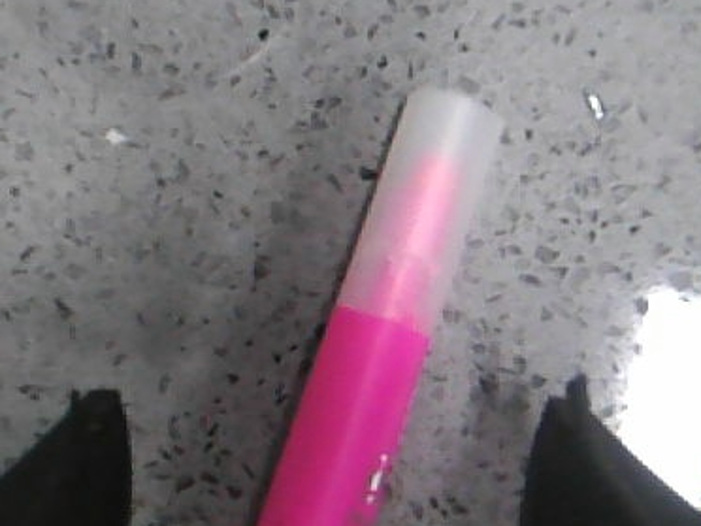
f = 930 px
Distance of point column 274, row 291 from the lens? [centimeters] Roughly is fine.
Around 15 centimeters.
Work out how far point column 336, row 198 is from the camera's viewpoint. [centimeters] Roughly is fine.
Around 15 centimeters.
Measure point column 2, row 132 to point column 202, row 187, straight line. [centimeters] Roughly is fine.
Around 4 centimeters.
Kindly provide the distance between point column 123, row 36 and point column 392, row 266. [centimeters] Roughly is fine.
Around 6 centimeters.
